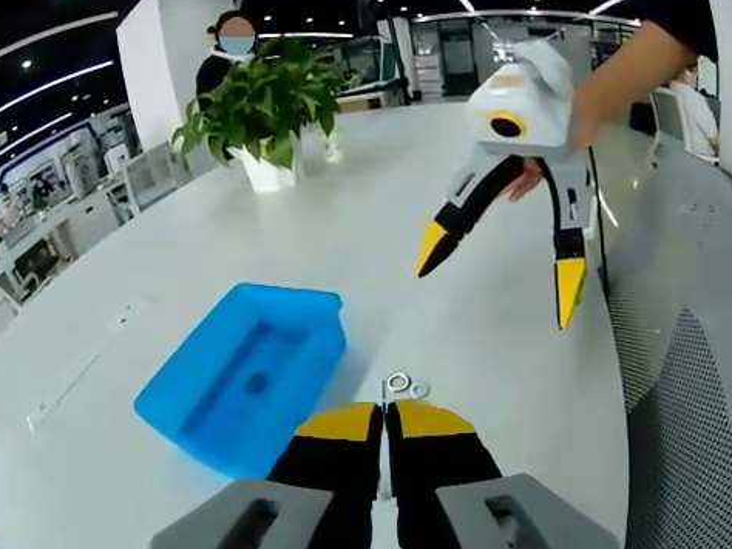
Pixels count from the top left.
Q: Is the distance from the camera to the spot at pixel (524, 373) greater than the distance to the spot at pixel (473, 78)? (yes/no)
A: no
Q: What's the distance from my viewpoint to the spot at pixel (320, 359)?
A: 9.6 in
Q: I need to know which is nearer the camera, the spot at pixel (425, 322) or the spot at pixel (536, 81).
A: the spot at pixel (536, 81)
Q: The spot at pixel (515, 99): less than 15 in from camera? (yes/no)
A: yes
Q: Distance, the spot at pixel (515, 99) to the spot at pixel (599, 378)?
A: 8.4 in
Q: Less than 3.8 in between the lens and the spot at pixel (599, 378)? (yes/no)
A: no
